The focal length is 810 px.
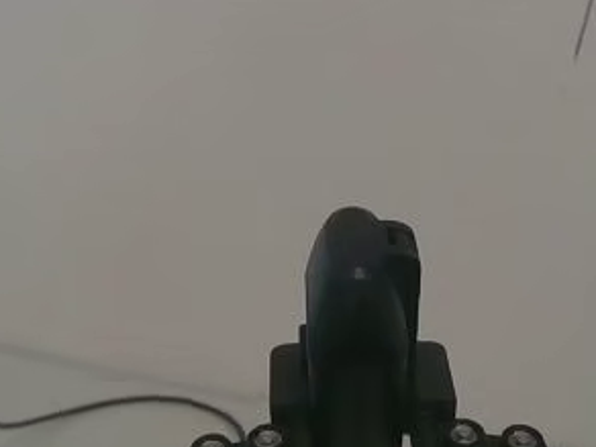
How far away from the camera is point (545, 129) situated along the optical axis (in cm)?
58.2

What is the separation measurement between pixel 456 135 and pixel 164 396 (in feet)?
1.10

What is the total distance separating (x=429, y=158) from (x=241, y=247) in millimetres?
181

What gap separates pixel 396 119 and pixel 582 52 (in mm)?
143

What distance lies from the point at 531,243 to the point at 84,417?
0.39 meters

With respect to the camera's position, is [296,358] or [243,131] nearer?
[296,358]

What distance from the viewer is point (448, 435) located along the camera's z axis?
0.500 feet

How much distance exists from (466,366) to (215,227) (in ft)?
0.79

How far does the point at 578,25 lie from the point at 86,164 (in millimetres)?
428

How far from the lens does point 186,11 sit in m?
0.65

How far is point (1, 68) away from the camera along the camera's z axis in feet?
2.37

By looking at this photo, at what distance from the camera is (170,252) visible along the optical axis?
0.71m

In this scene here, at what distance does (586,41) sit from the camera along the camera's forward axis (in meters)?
0.56

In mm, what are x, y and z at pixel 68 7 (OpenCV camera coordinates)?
(-195, -184, 684)

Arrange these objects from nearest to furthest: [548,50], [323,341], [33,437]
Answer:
[323,341] < [548,50] < [33,437]

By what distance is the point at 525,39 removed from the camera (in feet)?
1.88

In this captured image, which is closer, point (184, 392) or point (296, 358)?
point (296, 358)

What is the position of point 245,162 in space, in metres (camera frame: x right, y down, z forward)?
(-0.043, -0.051, 0.664)

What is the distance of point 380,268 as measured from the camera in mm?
149

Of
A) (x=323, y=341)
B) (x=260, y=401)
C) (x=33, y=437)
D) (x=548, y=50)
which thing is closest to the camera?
(x=323, y=341)

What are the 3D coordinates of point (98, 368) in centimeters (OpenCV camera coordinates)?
(-18.6, 13.6, 76.1)

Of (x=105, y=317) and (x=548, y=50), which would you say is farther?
(x=105, y=317)

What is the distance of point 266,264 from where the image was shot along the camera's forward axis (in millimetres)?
685
